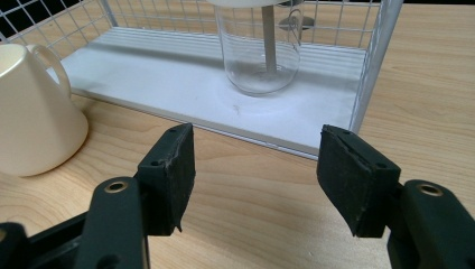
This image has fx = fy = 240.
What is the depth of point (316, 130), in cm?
19.5
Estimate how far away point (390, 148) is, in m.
0.193
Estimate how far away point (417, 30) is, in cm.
30.3
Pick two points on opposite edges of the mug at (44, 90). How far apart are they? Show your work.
Actual size ≈ 12.2 cm
Edges: (44, 46), (44, 170)
Size in pixels = 170 - 46 = 124 px
